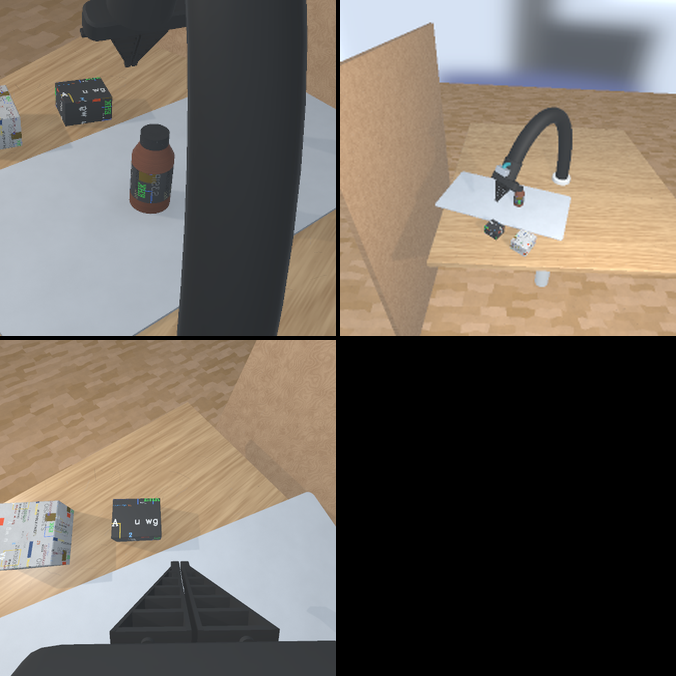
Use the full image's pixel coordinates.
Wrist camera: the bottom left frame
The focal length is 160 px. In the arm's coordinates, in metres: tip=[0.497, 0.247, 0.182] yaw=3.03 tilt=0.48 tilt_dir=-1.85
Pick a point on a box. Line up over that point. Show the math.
Box: pixel (136, 519)
Spot straight below the gripper: (168, 563)
Gap right in the image ≈ -0.043 m
Gap up in the image ≈ 0.055 m
Image right, in the arm's axes = (cos(yaw), sin(yaw)) = (cos(3.03), sin(3.03)) = (-0.994, 0.111)
Image up, in the arm's axes = (-sin(yaw), cos(yaw)) = (-0.111, -0.994)
Move = gap right × image right + gap up × image up = -0.043 × (-0.994, 0.111) + 0.055 × (-0.111, -0.994) = (0.037, -0.059) m
Target = tip + move = (0.497, 0.247) + (0.037, -0.059) = (0.534, 0.188) m
Length of the move = √(0.037² + (-0.059)²) = 0.070 m
Already lined up (within 0.02 m)? 0.070 ≥ 0.02, so no
